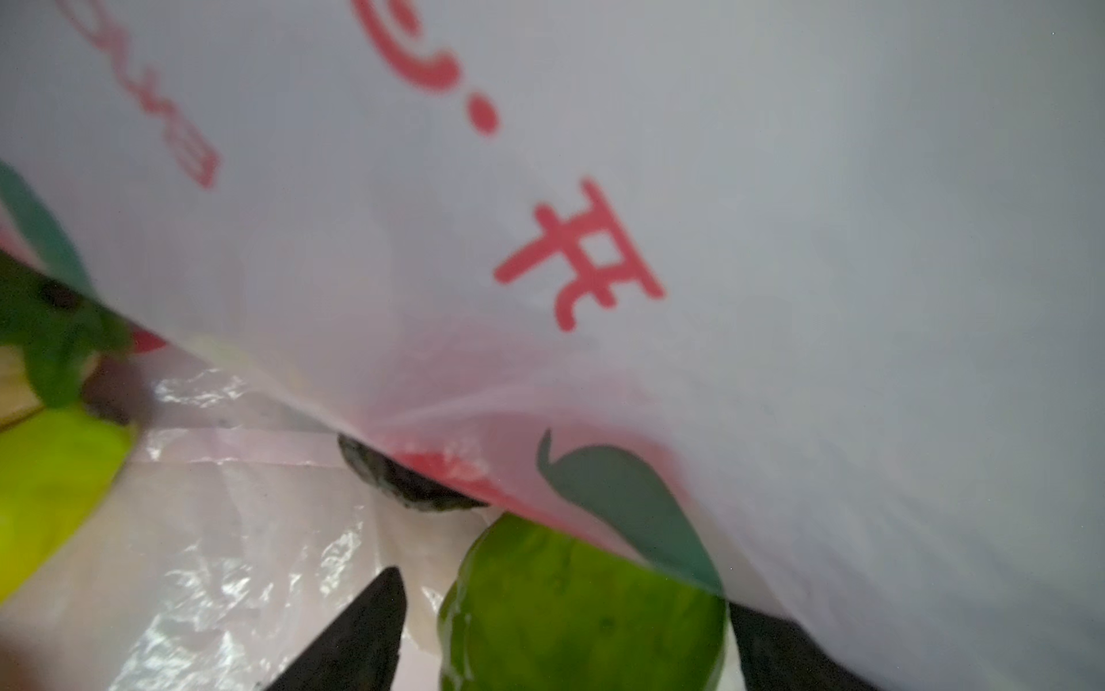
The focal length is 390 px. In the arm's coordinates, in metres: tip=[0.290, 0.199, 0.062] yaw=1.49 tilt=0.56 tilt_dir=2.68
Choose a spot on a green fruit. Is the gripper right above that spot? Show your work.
Green fruit: at (508, 634)
Where the gripper would land: (556, 576)
Offset right in the picture ≈ -0.014 m
Offset up in the picture ≈ 0.000 m
Picture right, in the arm's axes = (cos(yaw), sin(yaw)) = (cos(1.49), sin(1.49)) = (0.081, 0.997)
Picture up, in the arm's axes = (-sin(yaw), cos(yaw)) = (-0.997, 0.081)
Move = offset right × picture right + offset up × picture up = -0.014 × (0.081, 0.997) + 0.000 × (-0.997, 0.081) = (-0.001, -0.014) m
Goal = tip + move = (0.290, 0.199) + (-0.001, -0.014) = (0.289, 0.185) m
Length of the move = √((-0.001)² + (-0.014)²) = 0.014 m
Lined up (within 0.02 m)? 0.014 < 0.02, so yes
